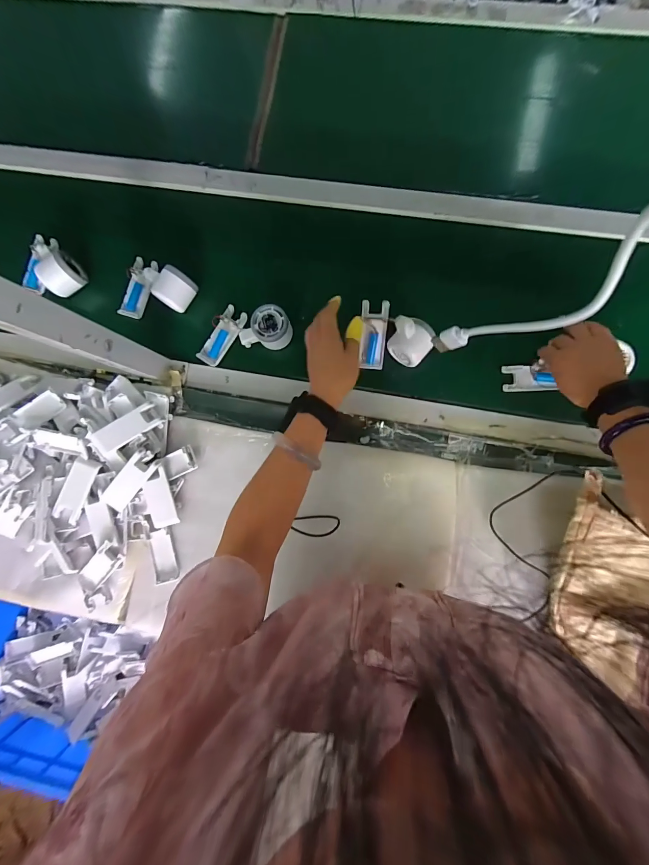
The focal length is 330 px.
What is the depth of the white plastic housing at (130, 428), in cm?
51.1
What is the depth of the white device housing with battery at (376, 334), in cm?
51.4
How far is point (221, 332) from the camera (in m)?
0.555
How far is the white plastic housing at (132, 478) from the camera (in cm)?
51.8
